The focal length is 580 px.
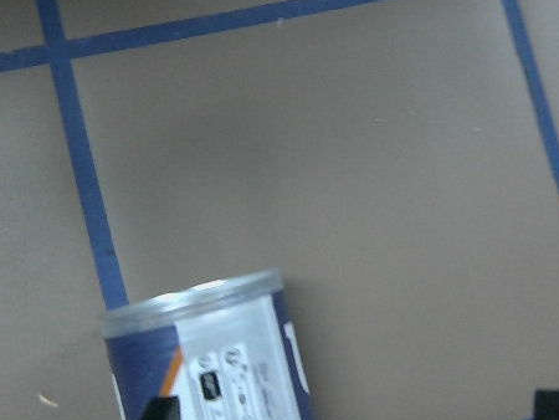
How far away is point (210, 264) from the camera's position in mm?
283

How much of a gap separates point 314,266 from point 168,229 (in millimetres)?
74

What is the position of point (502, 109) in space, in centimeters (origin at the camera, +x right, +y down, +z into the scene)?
(12.2, -5.5, 30.8)

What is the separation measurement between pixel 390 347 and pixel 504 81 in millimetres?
157

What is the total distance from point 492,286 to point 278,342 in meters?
0.133

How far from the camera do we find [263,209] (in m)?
0.288

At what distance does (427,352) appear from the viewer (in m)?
0.290

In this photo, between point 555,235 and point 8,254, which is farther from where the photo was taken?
point 555,235

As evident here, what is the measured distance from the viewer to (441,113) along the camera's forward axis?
0.998 ft

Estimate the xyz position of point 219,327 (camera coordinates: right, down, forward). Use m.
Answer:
(-0.021, 0.042, 0.209)

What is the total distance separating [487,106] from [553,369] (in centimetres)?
14.4

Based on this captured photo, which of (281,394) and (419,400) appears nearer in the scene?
(281,394)

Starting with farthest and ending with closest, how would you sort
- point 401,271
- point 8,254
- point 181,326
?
point 401,271 > point 8,254 > point 181,326

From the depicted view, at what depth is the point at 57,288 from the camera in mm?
274

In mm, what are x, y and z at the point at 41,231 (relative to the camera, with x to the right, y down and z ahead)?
(-111, 10, 276)

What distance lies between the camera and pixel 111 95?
0.286 meters

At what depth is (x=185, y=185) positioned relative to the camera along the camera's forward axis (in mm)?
285

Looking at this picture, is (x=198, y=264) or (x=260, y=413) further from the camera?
(x=198, y=264)

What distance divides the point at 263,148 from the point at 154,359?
0.125 meters

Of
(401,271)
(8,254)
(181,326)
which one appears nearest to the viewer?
(181,326)

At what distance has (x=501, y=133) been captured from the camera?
307 mm

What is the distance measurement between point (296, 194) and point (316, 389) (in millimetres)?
96

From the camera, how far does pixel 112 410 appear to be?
271 mm
